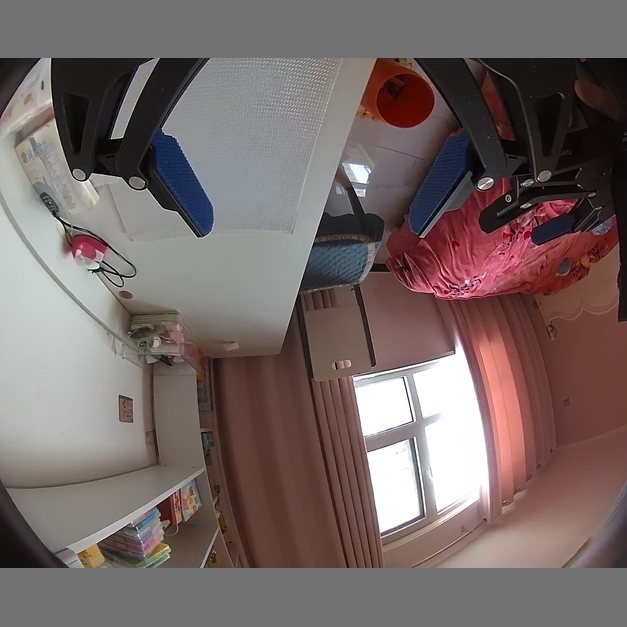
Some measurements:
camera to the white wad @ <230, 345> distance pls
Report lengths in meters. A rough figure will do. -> 1.00 metres
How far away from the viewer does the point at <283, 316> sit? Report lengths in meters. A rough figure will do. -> 0.85 metres
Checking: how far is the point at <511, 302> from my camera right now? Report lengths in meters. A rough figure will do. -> 1.77 metres
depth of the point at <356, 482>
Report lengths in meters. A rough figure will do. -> 1.03 metres
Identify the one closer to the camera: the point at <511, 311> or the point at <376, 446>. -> the point at <376, 446>
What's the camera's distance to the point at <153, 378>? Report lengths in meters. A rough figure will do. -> 0.81 metres
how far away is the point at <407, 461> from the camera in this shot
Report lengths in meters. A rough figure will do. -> 1.36 metres
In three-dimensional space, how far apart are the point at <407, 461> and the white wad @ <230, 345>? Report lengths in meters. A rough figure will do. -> 1.40 metres
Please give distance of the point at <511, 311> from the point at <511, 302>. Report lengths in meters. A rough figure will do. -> 0.11 metres
